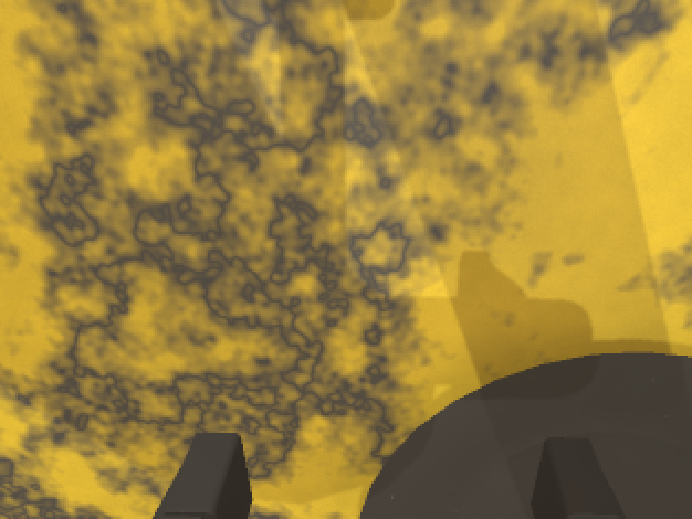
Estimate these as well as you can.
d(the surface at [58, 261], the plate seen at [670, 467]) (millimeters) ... 305
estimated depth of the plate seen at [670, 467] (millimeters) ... 261
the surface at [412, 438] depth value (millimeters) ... 255
